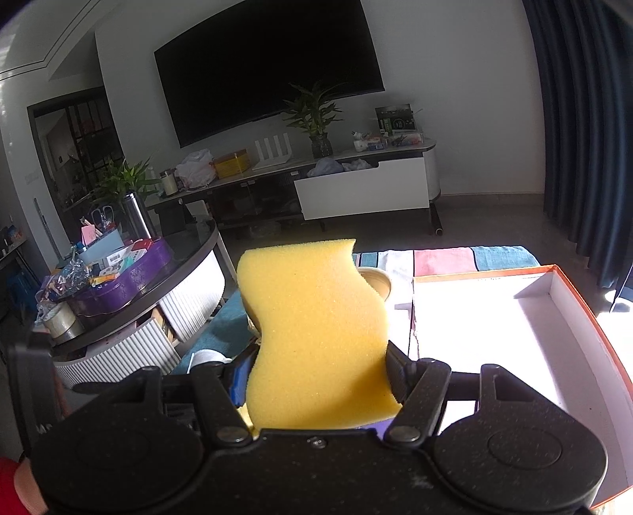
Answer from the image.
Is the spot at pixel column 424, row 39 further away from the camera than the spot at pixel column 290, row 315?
yes
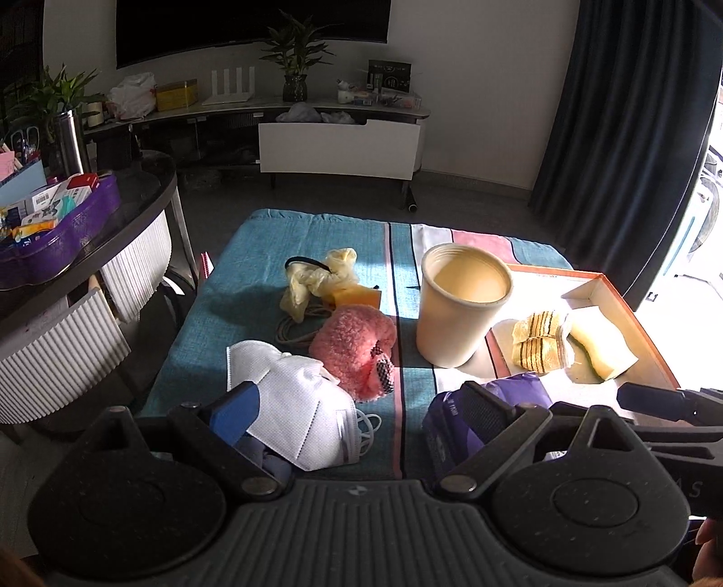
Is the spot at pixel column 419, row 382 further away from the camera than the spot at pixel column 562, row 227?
no
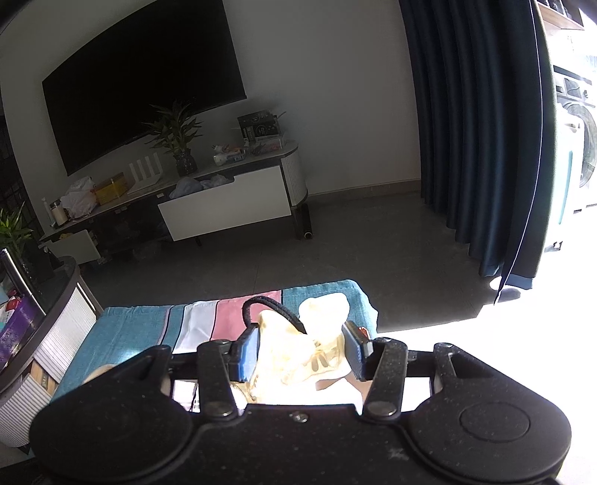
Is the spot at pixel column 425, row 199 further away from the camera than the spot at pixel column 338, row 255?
yes
